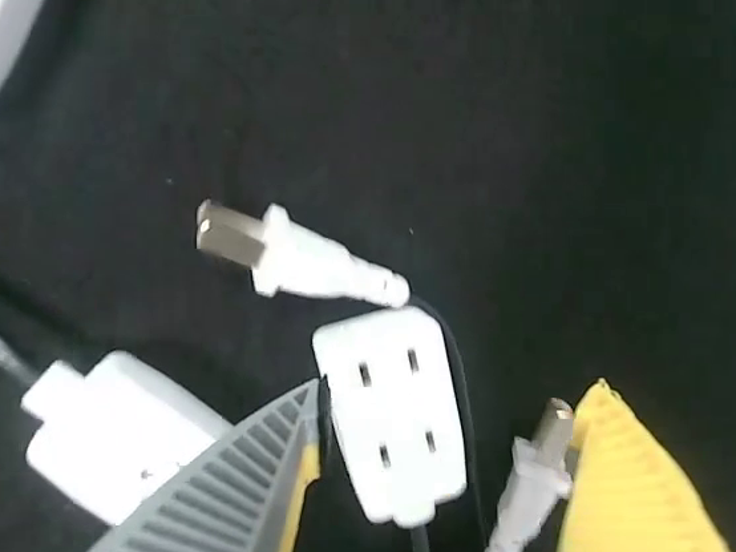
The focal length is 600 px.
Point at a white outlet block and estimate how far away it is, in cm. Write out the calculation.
Position in the image: (391, 413)
Edge pixels: (371, 312), (424, 524)
Apparent size = sqrt((424 - 371)^2 + (524 - 312)^2) = 219 px
True size: about 5.7 cm
Distance from the camera = focal length * true size / apparent size = 600 * 5.7 / 219 = 15.6 cm
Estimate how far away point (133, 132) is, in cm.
13.7
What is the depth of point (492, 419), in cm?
17.0
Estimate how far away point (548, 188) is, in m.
0.158
